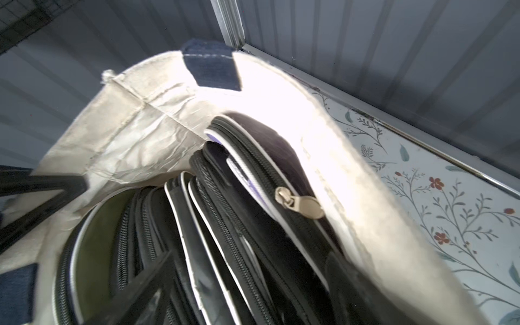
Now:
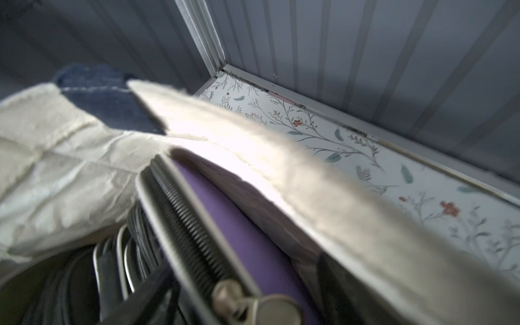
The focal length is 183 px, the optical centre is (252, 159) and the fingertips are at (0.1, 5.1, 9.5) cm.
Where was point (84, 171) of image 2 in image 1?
[162, 124]
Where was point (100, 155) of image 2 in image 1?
[175, 112]
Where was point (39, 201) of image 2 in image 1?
[133, 142]
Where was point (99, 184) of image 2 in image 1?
[168, 135]
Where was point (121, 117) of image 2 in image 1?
[214, 77]
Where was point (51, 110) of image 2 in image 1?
[162, 71]
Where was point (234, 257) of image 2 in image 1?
[284, 177]
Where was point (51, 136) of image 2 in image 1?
[153, 91]
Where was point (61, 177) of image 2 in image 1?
[148, 126]
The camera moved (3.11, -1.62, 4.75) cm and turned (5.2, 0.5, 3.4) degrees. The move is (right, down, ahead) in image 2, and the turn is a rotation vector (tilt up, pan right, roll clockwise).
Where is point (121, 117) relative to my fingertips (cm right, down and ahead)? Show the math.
Same point in image 1: (214, 77)
Lens distortion: small
Without the rotation = (214, 77) rotated by (-5.2, -0.5, -3.4) degrees = (210, 98)
Parallax in x = 210 - 121 = 89 px
Pixels from centre = 210 - 252 = -42 px
Depth = (focal length * move right - pixels from centre * move ahead) / parallax = (183 * 3.11 - (-42) * 4.75) / 89 = (569.13 - (-199.5)) / 89 = 768.63 / 89 = 8.6 cm
Right of the camera = (x - centre x) * depth / focal length = (121 - 252) * 8.6 / 183 = -6.2 cm
Down from the camera = (y - centre y) * depth / focal length = (117 - 159) * 8.6 / 183 = -2.0 cm
Offset = (right, down, depth) - fingertips = (-6.2, -2.0, 8.6) - (0.1, 5.1, 9.5) = (-6.3, -7.1, -0.9) cm
Between the fingers? no
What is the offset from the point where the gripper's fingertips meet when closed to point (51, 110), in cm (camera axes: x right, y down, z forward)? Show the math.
Same point in image 1: (162, 71)
Lens distortion: small
Without the rotation = (162, 71) rotated by (-5.2, -0.5, -3.4) degrees = (159, 96)
Parallax in x = 159 - 51 = 108 px
Pixels from centre = 159 - 252 = -93 px
Depth = (focal length * move right - pixels from centre * move ahead) / parallax = (183 * 3.11 - (-93) * 4.75) / 108 = (569.13 - (-441.75)) / 108 = 1010.88 / 108 = 9.4 cm
Right of the camera ≈ -10.5 cm
Down from the camera ≈ -2.4 cm
Offset = (right, down, depth) - fingertips = (-10.5, -2.4, 9.4) - (0.1, 5.1, 9.5) = (-10.6, -7.5, -0.1) cm
Between the fingers? no
